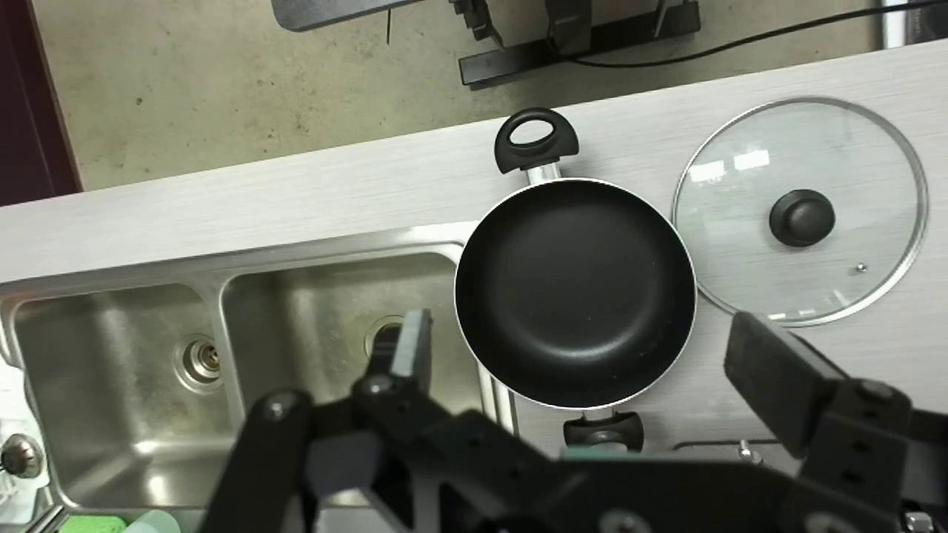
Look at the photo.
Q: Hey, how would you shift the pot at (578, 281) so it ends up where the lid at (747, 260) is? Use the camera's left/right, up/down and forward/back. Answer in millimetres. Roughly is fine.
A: 183 mm right, 26 mm up, 49 mm back.
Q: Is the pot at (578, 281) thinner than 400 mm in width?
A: Yes.
